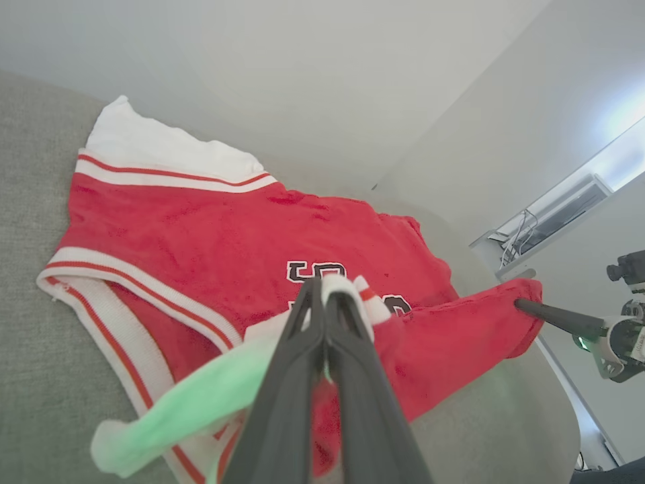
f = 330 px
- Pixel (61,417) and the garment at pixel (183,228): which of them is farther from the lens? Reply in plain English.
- Between pixel (61,417) and the garment at pixel (183,228), the object deeper in the scene is the garment at pixel (183,228).
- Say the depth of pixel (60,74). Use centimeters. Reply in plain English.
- The camera sees pixel (60,74) at a depth of 39.5cm.
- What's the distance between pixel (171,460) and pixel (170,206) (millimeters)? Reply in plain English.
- The Euclidean distance from pixel (171,460) to pixel (170,206) measures 178mm.
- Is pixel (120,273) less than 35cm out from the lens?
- Yes.
